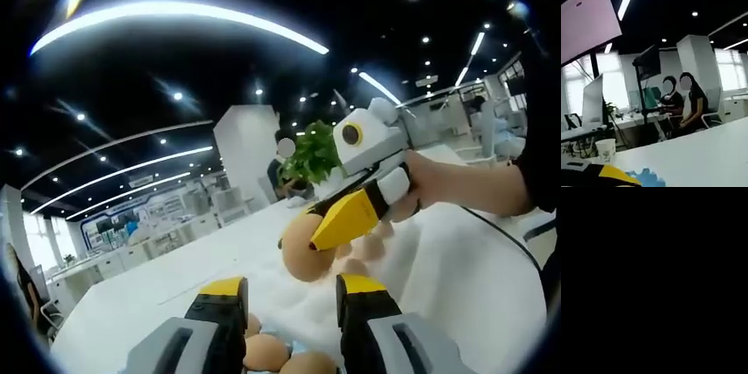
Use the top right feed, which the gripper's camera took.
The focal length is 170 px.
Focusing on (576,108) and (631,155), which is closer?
(631,155)

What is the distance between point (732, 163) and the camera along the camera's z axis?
15.71 inches

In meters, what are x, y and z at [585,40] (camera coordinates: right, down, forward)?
(-0.339, -0.284, 0.804)

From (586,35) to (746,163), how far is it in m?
0.859

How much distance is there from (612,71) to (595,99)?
407.5cm

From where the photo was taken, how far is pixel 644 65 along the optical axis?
201.8 centimetres

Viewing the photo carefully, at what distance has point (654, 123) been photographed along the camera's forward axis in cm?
228.9

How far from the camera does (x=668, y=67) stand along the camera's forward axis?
538.4 cm

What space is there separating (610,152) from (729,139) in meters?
0.457

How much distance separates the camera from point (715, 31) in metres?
4.369

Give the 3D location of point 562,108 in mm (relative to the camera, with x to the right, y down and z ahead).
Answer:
(-2517, 368, 4266)

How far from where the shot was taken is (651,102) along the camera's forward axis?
6.486 feet

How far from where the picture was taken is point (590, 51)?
32.12 inches

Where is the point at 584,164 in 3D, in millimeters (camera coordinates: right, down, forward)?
(-83, 85, 180)

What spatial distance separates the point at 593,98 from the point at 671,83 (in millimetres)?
2180

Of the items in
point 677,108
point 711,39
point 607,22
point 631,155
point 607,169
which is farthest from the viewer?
point 711,39

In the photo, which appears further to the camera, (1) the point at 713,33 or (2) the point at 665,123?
(1) the point at 713,33

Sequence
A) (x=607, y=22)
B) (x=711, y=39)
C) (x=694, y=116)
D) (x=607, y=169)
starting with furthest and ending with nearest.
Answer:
(x=711, y=39), (x=694, y=116), (x=607, y=22), (x=607, y=169)

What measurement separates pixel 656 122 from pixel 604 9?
1768 millimetres

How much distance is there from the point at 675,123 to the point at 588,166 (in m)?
2.352

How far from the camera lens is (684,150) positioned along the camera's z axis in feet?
1.965

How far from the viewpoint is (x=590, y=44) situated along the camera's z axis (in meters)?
0.800

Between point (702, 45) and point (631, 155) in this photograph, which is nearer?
point (631, 155)
